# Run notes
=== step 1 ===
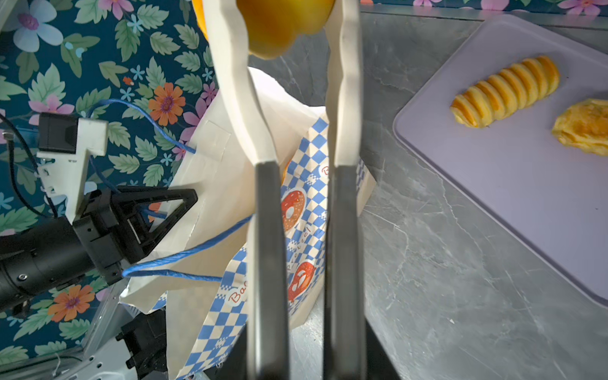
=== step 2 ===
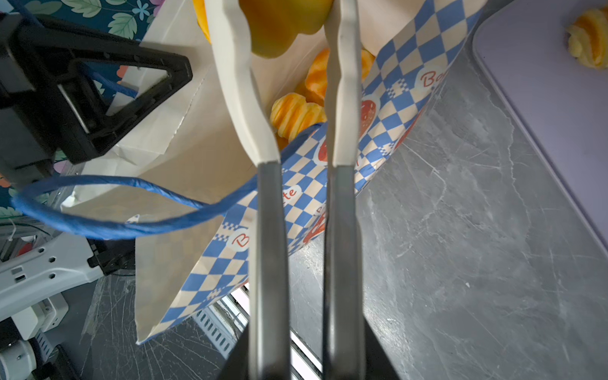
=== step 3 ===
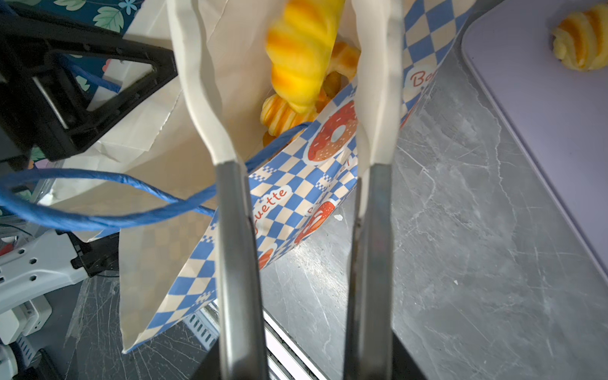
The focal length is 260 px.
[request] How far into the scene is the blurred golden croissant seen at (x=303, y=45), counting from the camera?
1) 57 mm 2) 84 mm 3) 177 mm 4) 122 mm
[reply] 3
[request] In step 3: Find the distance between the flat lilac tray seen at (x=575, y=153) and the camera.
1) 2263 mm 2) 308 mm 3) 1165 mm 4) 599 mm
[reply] 2
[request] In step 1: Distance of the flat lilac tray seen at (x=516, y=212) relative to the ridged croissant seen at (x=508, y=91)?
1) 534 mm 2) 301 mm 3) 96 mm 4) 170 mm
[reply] 4
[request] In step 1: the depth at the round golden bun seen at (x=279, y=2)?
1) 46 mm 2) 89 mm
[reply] 2
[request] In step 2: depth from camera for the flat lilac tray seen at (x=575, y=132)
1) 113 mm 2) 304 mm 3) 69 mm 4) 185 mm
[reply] 2
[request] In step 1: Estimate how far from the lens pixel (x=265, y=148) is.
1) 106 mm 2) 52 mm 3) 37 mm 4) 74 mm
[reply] 4
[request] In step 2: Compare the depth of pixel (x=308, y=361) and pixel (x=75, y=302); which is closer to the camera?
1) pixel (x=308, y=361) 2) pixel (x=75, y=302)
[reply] 1
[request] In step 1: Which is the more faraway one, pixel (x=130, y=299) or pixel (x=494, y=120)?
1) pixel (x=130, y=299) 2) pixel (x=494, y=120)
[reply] 2
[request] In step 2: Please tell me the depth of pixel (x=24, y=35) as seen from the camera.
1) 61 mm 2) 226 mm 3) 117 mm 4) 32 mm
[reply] 3
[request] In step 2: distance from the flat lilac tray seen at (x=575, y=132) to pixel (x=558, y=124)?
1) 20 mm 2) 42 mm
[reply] 1
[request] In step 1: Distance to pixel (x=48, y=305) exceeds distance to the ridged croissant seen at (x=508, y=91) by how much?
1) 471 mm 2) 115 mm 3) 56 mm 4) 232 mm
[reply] 4
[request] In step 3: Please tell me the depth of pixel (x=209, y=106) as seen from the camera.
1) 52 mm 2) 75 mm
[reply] 2
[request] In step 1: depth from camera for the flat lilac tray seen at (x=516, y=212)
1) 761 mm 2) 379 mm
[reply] 2
